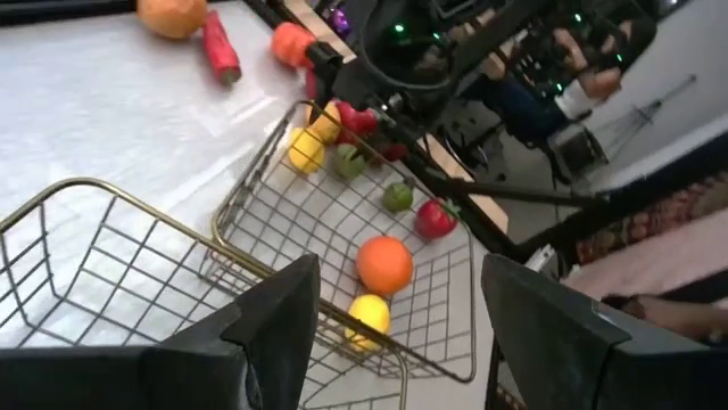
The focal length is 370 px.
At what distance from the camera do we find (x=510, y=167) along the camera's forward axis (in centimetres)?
360.9

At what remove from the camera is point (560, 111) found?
89.70 inches

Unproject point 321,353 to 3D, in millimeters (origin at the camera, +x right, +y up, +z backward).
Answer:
(-51, -160, -407)

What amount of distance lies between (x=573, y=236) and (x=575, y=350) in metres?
0.716

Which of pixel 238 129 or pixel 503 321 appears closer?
pixel 503 321

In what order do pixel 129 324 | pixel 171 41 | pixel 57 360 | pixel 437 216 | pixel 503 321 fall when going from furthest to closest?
pixel 437 216, pixel 171 41, pixel 129 324, pixel 503 321, pixel 57 360

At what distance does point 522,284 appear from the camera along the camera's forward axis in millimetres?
83

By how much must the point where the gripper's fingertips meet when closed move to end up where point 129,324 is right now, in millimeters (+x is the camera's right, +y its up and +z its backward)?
(-212, -78, -200)

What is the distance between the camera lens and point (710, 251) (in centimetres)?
224.4

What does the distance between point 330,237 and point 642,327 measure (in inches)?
17.68

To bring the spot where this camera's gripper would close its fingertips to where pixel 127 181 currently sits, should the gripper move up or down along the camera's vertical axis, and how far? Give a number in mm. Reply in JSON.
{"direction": "up", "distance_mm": 47}

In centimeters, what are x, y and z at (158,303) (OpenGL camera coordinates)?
(-18.9, -8.5, -33.1)

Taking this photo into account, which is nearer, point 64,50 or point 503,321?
point 503,321

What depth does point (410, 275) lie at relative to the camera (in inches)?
18.54

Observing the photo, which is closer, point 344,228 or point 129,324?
point 129,324

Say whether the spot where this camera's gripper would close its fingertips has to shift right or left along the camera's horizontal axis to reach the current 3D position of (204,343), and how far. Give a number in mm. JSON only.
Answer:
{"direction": "left", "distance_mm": 36}

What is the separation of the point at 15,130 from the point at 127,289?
0.178 meters

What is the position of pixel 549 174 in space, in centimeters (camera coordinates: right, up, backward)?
(214.9, 40.1, -432.8)

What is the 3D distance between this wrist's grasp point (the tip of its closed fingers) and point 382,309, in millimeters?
337

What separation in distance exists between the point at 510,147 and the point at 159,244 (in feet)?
13.133

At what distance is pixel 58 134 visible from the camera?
0.351 m

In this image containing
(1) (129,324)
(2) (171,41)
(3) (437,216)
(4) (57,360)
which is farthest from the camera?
(3) (437,216)

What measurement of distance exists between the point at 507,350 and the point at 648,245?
3.363 m

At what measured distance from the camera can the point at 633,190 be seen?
60.9cm

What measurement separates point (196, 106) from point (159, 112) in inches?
1.95

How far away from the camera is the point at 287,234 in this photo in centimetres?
46.0

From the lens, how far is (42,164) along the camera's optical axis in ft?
1.080
